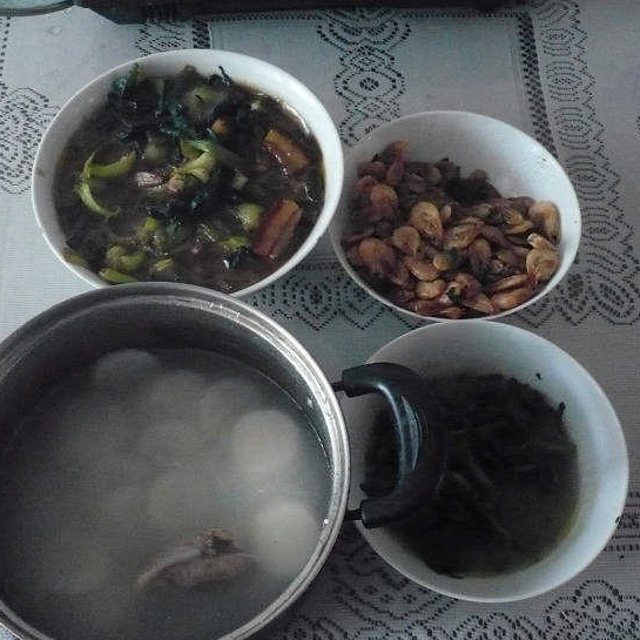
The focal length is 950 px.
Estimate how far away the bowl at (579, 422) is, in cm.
59.1
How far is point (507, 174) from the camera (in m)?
0.635
